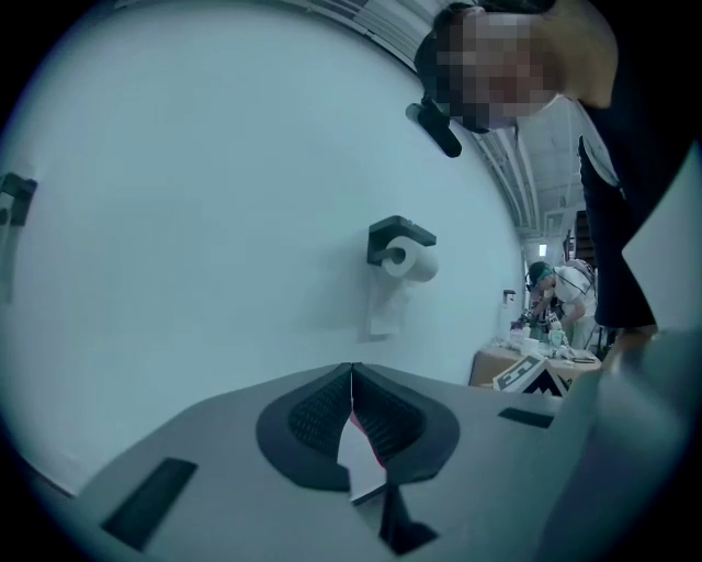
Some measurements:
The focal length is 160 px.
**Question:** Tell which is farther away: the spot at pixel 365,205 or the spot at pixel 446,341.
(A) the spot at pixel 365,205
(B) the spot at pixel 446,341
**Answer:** (B)

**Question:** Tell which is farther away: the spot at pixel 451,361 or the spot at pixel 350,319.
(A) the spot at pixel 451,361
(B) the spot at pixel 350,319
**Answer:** (A)

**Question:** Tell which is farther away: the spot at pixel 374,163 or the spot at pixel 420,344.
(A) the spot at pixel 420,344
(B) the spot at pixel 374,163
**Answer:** (A)

